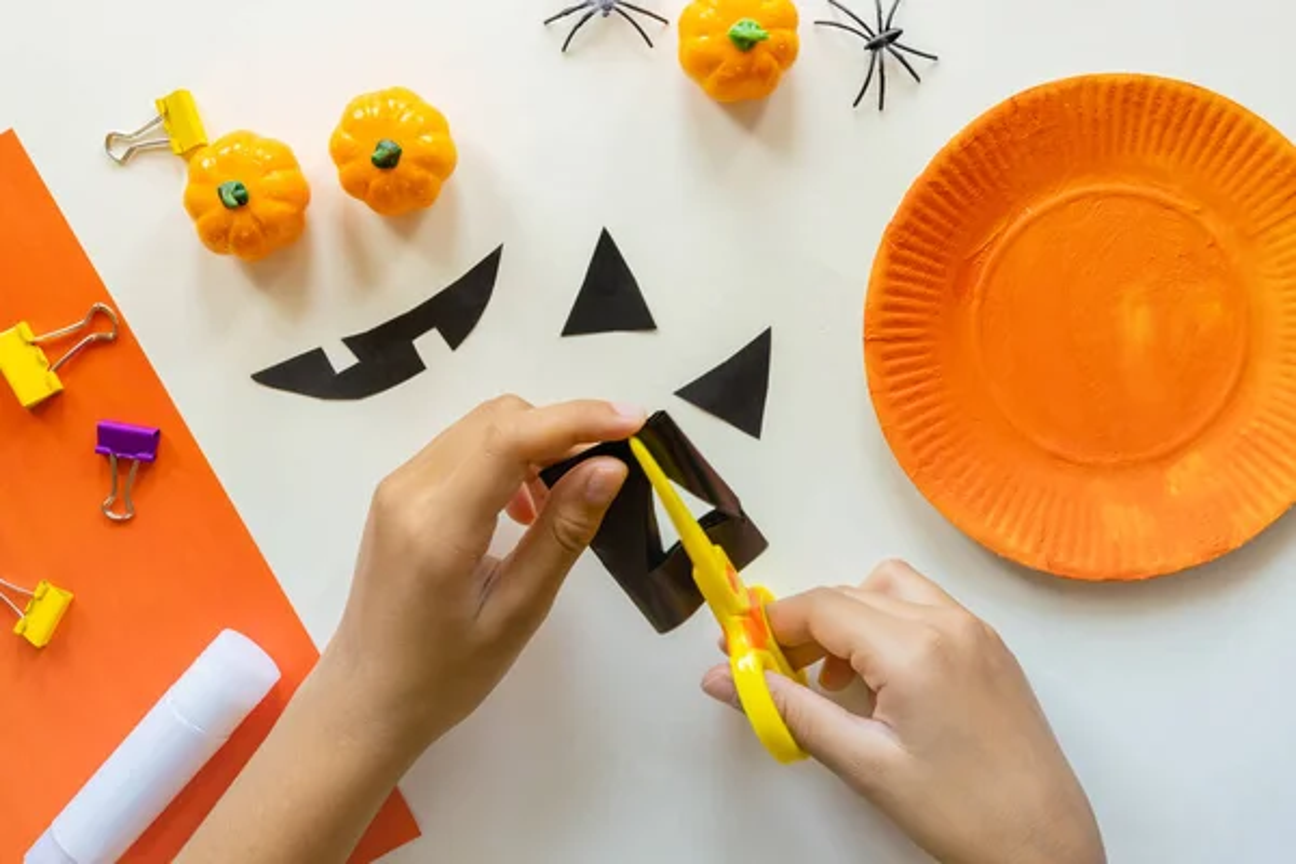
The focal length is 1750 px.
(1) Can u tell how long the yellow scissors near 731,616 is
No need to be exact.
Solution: Roughly 5 in
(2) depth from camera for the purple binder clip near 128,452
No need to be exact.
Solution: Roughly 25 in
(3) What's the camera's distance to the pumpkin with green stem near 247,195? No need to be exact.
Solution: Roughly 24 in
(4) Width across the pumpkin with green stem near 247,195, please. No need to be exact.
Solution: Roughly 2 in
